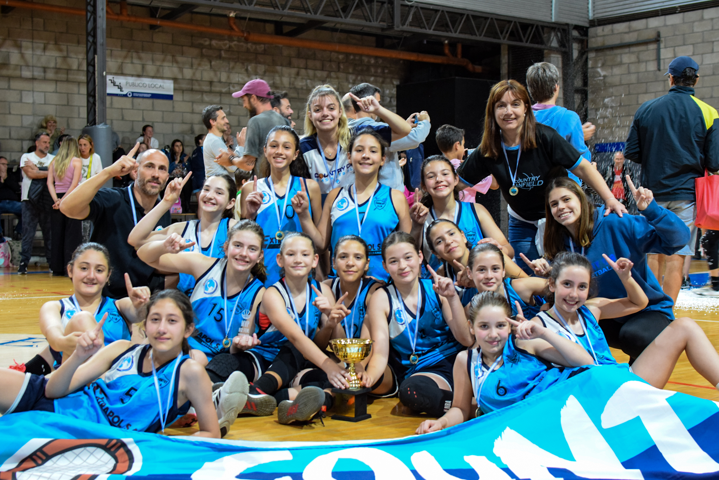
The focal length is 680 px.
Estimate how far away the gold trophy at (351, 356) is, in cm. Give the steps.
Opposite edges: (351, 338), (349, 421)
Actual span ~ 37.7 cm
Span in the image = sqrt((351 - 349)**2 + (421 - 338)**2) = 83 px
Depth = focal length * actual span / span in the image = 680 * 37.7 / 83 = 308.9 cm
